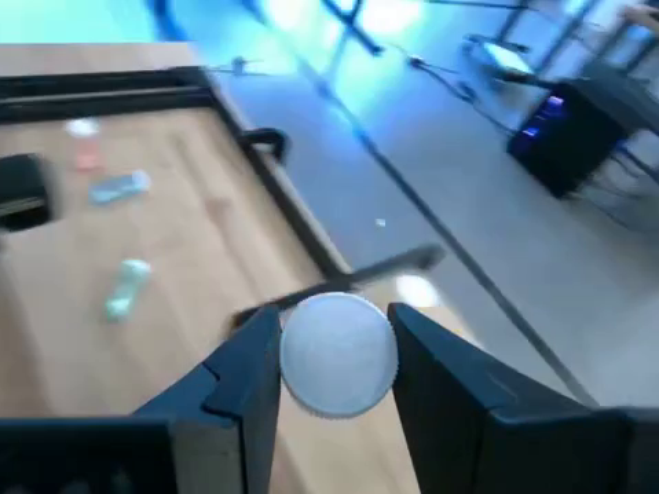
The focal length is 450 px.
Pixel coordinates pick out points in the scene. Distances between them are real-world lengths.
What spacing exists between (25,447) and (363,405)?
0.070m

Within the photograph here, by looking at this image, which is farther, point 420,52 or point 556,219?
point 420,52

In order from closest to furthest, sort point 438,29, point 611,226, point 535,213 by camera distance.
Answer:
point 535,213 → point 611,226 → point 438,29

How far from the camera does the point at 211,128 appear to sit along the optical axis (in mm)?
664

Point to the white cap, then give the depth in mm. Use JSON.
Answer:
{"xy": [300, 359], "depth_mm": 94}

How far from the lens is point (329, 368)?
0.095 m

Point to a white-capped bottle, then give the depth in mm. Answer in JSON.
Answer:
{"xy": [339, 354], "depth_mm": 95}

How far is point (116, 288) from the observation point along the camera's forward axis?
446 mm

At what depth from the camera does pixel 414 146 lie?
248.1 centimetres

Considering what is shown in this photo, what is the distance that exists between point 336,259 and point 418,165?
1.907 meters

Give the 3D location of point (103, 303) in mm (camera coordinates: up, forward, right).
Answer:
(-58, 438, -231)

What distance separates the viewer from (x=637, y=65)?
2.944m

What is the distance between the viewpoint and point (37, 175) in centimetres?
24.9

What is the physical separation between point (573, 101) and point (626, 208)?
83.9 centimetres

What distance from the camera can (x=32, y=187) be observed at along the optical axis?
243 millimetres

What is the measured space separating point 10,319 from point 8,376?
56mm

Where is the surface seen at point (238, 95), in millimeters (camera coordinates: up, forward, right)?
(761, 2211, -460)

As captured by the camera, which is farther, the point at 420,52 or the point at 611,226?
the point at 420,52

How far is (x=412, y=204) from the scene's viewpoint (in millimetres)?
2150
